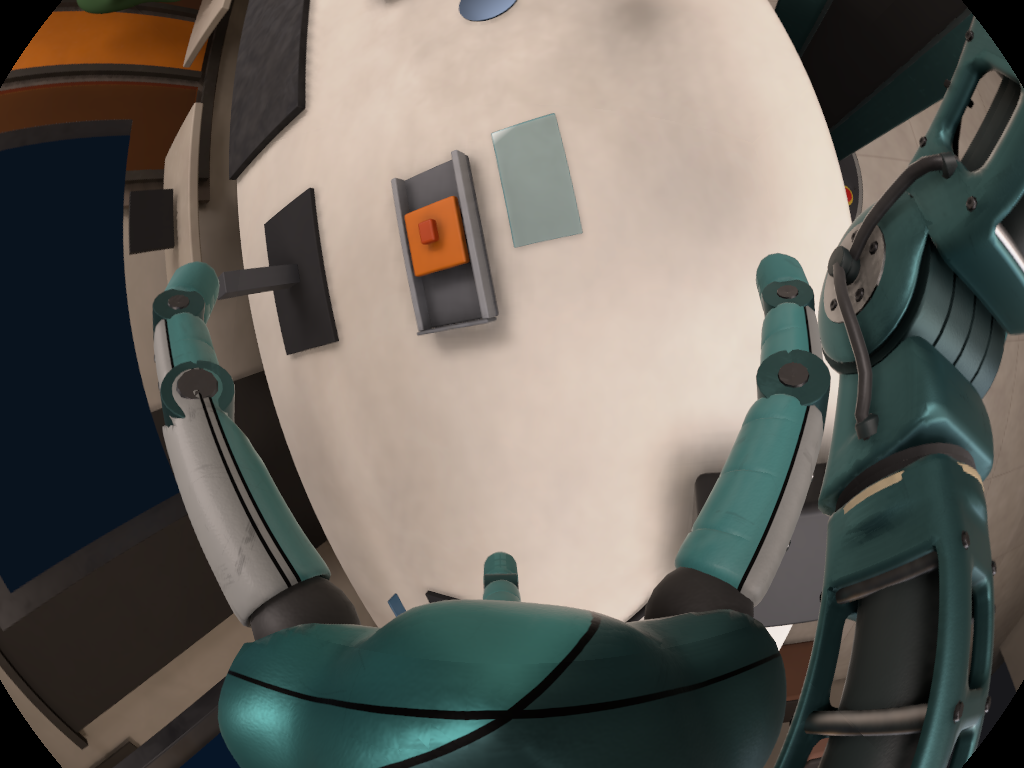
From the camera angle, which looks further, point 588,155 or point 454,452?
point 454,452

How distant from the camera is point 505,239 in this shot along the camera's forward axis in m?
0.34

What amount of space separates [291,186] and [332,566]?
2508 millimetres

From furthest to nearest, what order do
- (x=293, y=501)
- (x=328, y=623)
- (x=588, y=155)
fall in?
1. (x=293, y=501)
2. (x=588, y=155)
3. (x=328, y=623)

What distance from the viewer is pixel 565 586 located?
0.44 metres

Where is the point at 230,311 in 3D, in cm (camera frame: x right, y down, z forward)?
(-165.4, -42.6, 160.8)

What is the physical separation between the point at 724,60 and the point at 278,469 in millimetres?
2432

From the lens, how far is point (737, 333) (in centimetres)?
27.7

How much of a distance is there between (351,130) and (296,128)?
0.16 m

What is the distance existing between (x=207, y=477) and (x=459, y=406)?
0.38 meters

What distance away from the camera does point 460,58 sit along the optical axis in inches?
11.25

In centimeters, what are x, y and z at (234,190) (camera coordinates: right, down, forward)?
(-175.3, -122.2, 153.1)

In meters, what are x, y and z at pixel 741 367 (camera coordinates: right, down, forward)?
(0.213, -0.015, 0.283)

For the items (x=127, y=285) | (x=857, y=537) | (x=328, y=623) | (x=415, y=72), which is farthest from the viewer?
(x=127, y=285)

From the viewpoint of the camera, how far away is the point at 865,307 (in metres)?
0.09

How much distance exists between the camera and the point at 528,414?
0.39 metres

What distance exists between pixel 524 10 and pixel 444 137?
0.618 feet

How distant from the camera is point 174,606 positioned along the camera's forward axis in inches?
38.69

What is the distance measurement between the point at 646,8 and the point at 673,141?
0.17 meters

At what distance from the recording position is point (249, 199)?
490 millimetres

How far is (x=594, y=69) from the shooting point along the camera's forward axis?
24.6 cm

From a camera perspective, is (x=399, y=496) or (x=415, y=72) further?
(x=399, y=496)

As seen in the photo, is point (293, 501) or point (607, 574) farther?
point (293, 501)
